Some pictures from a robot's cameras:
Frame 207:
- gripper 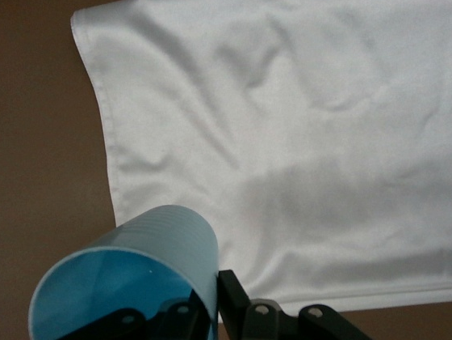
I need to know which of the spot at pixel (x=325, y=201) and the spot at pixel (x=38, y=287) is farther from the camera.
spot at pixel (x=325, y=201)

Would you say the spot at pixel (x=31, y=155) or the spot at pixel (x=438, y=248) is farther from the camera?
spot at pixel (x=31, y=155)

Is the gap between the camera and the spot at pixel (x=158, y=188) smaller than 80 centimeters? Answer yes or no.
Yes.

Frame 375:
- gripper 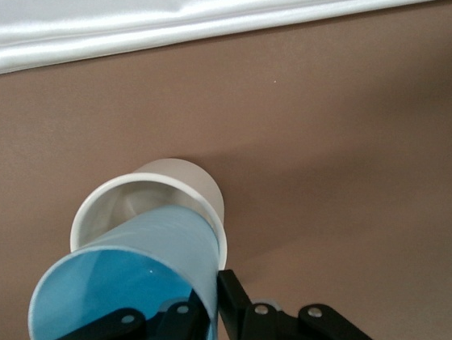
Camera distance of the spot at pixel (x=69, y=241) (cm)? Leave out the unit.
27.8

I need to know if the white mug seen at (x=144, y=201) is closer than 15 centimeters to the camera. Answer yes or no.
No.

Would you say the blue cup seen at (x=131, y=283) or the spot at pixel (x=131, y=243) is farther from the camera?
blue cup seen at (x=131, y=283)

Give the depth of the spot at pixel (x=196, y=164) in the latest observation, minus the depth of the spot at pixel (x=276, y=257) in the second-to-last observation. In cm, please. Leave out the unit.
-6.2

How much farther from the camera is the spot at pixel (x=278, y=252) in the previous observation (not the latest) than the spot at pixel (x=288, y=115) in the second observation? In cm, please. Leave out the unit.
7.1

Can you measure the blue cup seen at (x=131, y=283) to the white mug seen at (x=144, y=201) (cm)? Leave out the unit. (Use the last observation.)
8.1

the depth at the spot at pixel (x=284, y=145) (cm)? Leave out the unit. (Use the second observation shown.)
25.6

